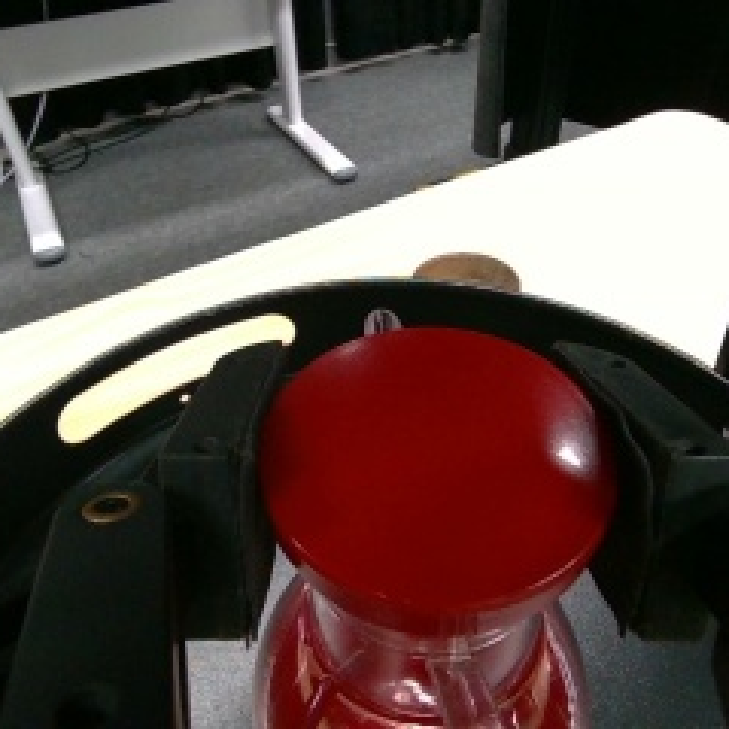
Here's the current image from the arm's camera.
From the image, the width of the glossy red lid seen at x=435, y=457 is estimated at 0.04 m.
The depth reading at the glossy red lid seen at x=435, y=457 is 0.08 m.
